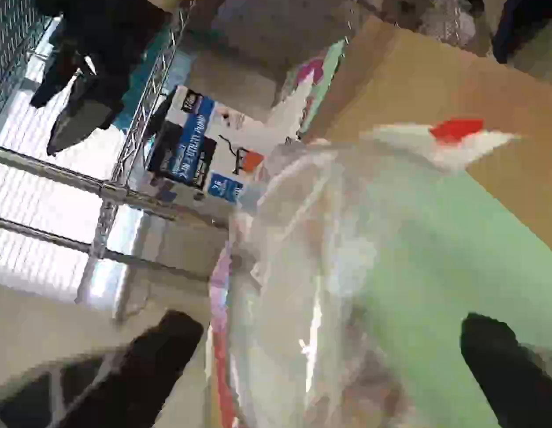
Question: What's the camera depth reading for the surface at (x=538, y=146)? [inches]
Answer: About 7 in.

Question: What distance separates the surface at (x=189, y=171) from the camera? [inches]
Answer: About 34 in.

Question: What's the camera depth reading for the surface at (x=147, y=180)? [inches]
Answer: About 33 in.

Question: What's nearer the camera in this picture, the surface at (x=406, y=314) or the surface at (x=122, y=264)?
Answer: The surface at (x=406, y=314).

